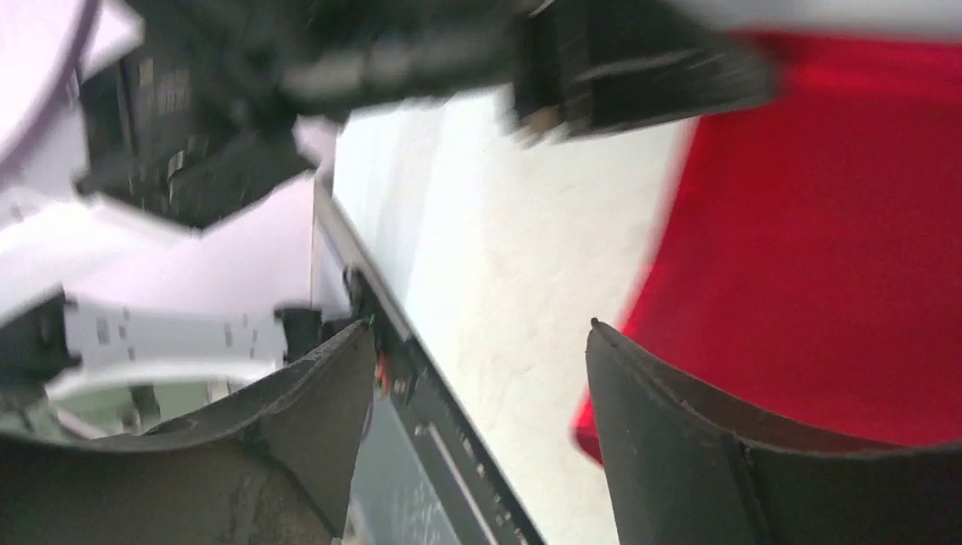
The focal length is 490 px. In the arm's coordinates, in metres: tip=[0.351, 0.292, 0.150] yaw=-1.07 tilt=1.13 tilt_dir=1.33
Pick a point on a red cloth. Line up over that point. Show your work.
Red cloth: pixel (800, 301)
Spot straight below the gripper: (732, 273)
Gap right in the picture: about 0.029 m
Gap up in the picture: about -0.006 m
Picture right, in the arm's axes = (cos(yaw), sin(yaw)) = (cos(-1.07), sin(-1.07)) = (0.480, -0.877)
Picture up, in the arm's axes = (-sin(yaw), cos(yaw)) = (0.877, 0.480)
Move = gap right * picture right + gap up * picture up = 0.029 * (0.480, -0.877) + (-0.006) * (0.877, 0.480) = (0.009, -0.028) m
Goal = tip + move = (0.351, 0.292) + (0.009, -0.028) = (0.360, 0.264) m
Distance to move = sqrt(0.009^2 + (-0.028)^2) = 0.029 m
Already lined up (within 0.02 m)? 0.029 >= 0.02, so no
